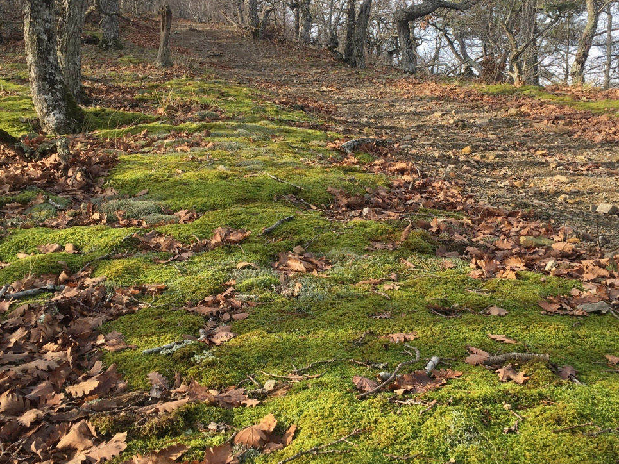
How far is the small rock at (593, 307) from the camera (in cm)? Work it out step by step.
Edges: (577, 307), (610, 307)
Real size ≈ 21.1 cm
Size in the image = 610 - 577 = 33 px
Focal length ≈ 500 px
Distance = focal length · real size / size in the image = 500 · 21.1 / 33 = 319.7 cm
